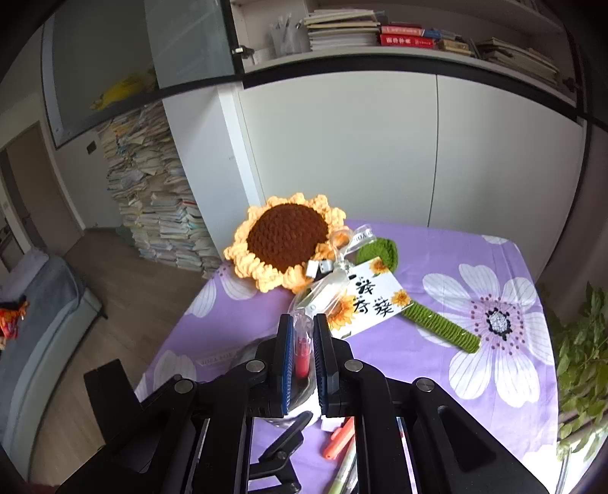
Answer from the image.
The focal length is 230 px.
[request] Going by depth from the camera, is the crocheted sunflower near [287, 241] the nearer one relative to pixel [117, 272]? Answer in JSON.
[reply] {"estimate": true}
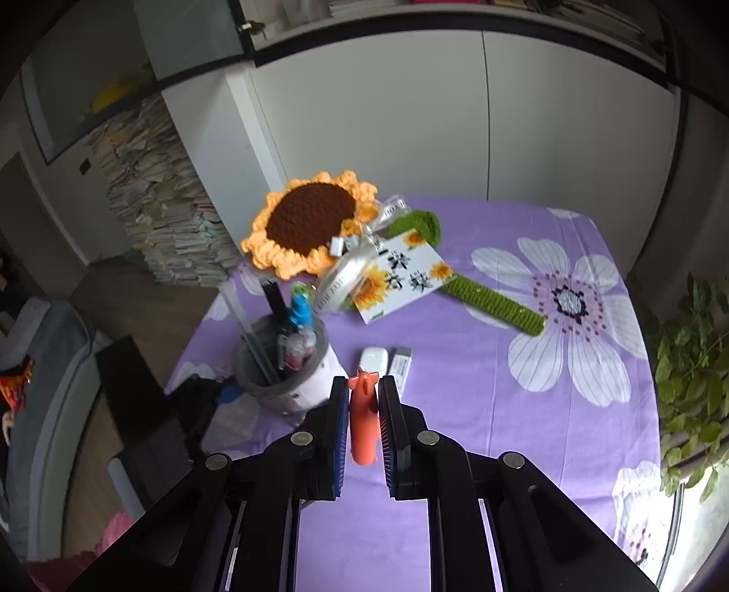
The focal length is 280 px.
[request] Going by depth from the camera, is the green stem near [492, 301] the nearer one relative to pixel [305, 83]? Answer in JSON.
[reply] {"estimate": true}
